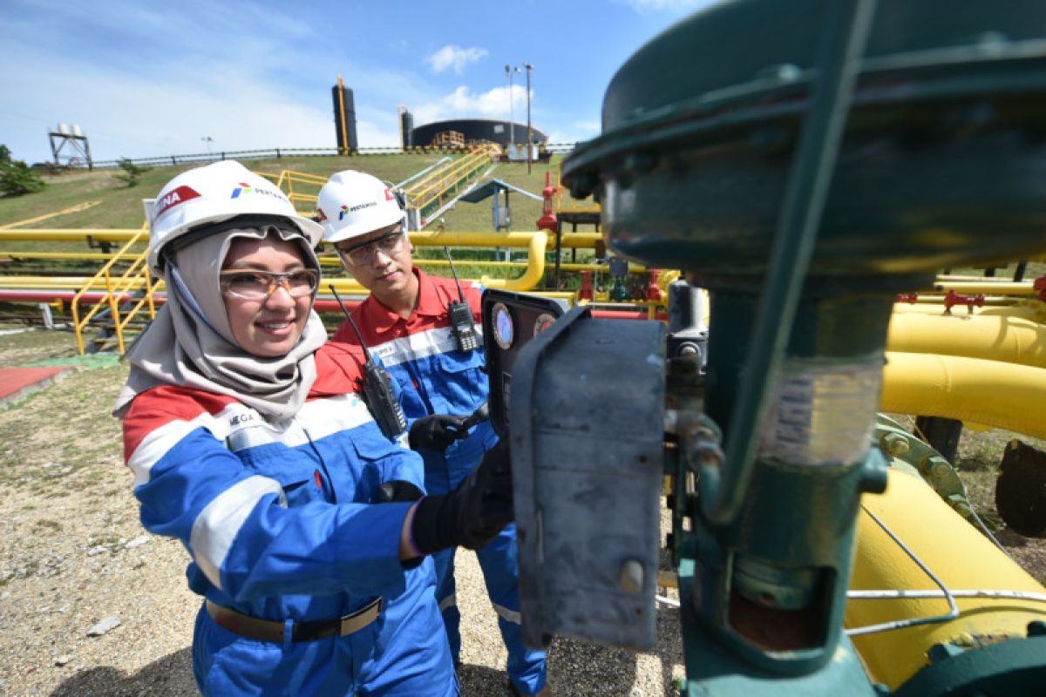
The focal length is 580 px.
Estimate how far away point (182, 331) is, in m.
0.885
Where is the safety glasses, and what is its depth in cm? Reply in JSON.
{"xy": [268, 283], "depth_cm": 93.1}
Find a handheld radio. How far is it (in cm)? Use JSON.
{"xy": [376, 387], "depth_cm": 110.0}
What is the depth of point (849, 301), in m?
0.511
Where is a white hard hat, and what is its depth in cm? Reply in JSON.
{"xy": [218, 206], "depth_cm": 90.0}
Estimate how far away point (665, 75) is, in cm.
48.8
